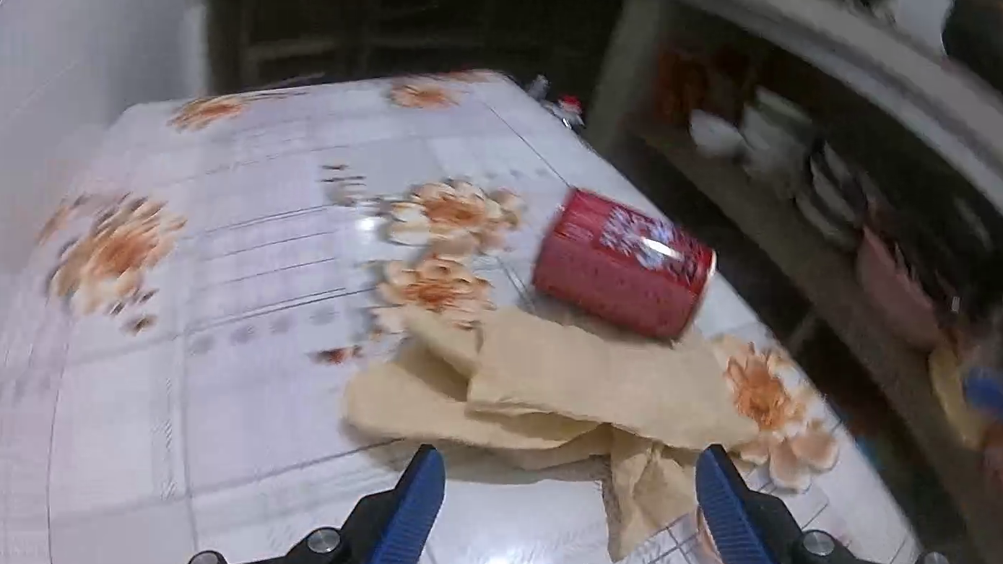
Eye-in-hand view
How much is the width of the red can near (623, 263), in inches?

Side to side, the width of the red can near (623, 263) is about 3.5 inches.

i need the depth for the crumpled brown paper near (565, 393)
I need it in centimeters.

Relative to the camera, the crumpled brown paper near (565, 393) sits at a depth of 18.3 centimeters.

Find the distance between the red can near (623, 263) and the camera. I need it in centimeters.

From the lens, the red can near (623, 263) is about 22.3 centimeters away.

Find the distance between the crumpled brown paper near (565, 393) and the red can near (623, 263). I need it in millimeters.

The distance of the crumpled brown paper near (565, 393) from the red can near (623, 263) is about 79 millimeters.

